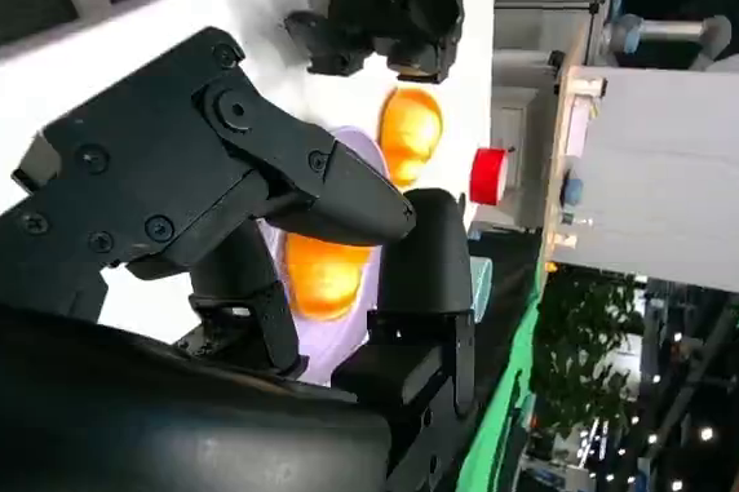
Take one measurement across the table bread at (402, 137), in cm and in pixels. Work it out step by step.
Physical span ≈ 6.0 cm
Opposite edges: (379, 136), (440, 140)
Span in the image = √((440 - 379)² + (140 - 136)²) = 61 px
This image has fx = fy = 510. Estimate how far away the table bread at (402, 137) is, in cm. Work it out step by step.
Distance from the camera = focal length × physical span / span in the image = 510 × 6.0 / 61 = 50.2 cm
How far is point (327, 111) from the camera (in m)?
0.372
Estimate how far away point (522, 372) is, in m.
1.338
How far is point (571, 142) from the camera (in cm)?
221.5
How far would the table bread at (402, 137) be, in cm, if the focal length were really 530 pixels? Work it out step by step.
Distance from the camera = focal length × physical span / span in the image = 530 × 6.0 / 61 = 52.1 cm
